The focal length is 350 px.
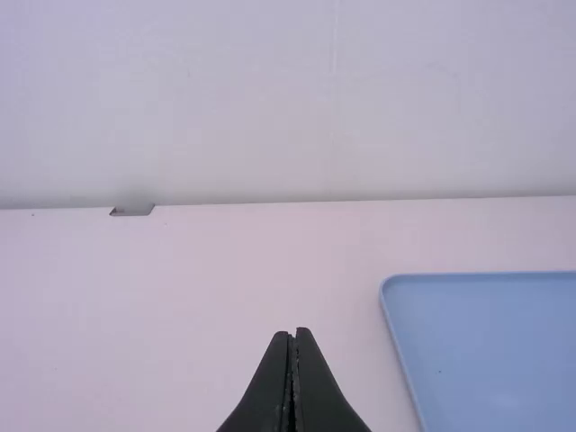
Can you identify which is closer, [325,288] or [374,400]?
[374,400]

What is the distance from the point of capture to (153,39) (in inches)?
18.85

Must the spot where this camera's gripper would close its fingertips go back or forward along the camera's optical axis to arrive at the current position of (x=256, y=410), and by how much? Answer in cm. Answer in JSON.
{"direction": "back", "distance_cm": 3.8}

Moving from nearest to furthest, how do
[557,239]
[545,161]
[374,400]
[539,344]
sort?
[374,400], [539,344], [557,239], [545,161]

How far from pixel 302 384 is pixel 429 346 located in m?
0.31

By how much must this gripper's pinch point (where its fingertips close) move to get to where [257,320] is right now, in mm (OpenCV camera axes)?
(-33, 69, 269)

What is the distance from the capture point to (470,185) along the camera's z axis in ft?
1.97

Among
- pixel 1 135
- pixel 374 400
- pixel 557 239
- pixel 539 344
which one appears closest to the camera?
pixel 374 400

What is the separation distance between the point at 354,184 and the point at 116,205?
408 millimetres

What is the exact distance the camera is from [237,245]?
18.95 inches

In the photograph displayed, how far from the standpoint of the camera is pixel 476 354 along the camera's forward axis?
0.32m

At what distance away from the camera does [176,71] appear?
19.70 inches

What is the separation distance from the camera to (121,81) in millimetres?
505

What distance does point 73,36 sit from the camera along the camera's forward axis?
18.72 inches

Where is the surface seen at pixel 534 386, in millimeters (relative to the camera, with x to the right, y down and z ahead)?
(206, 140, 294)

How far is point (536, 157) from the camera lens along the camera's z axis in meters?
0.58

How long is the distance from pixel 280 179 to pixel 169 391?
37.2 cm

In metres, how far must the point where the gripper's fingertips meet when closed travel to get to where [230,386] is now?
0.24

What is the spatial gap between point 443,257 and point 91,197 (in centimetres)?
56.1

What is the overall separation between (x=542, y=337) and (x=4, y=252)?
0.65 metres

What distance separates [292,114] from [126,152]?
0.27 m

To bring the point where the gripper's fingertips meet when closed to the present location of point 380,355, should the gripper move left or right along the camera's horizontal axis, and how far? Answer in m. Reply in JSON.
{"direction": "right", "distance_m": 0.084}

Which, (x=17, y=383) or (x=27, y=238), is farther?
(x=27, y=238)

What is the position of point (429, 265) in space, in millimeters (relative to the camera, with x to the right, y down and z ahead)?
(174, 56, 436)

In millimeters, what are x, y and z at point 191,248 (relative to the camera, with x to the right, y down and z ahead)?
(-132, 38, 474)

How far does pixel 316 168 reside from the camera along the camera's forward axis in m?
0.58

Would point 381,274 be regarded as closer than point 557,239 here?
Yes
